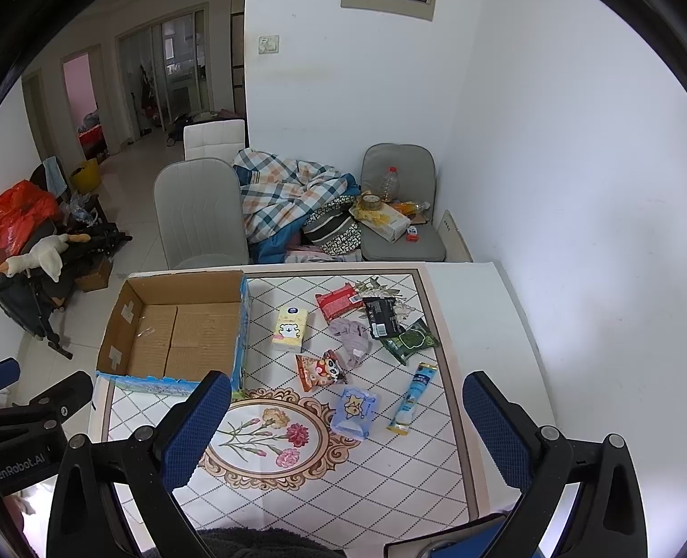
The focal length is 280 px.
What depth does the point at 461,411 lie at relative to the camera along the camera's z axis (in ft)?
1.648

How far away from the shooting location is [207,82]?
2.853m

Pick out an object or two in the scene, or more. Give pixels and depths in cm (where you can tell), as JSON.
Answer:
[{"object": "black packet", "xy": [381, 317], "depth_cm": 62.6}, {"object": "light blue pack", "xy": [354, 411], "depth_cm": 47.5}, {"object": "green packet", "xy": [410, 341], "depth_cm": 56.1}, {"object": "open empty cardboard box", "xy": [178, 330], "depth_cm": 56.4}, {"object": "red packet", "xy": [339, 301], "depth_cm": 63.4}, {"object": "white wall", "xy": [574, 168]}]

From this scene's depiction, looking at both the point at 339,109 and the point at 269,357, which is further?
the point at 339,109

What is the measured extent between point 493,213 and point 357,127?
28.41 inches

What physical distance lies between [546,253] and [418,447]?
59.0 centimetres

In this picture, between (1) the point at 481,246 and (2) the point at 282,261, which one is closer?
(1) the point at 481,246

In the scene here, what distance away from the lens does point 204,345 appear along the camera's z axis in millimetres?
547

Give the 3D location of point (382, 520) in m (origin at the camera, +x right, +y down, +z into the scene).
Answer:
(0.069, 0.433, 0.355)

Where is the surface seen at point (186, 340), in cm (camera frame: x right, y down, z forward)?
(-35.9, 13.6, 55.0)

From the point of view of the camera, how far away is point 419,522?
34.9cm

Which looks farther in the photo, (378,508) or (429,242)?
(429,242)

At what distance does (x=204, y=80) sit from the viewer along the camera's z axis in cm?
284.8

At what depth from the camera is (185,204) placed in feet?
3.036

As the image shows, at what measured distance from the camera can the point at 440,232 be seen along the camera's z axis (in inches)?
51.74

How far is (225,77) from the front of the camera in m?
2.794

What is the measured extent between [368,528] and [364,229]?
1.155 meters

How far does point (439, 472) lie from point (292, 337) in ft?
1.340
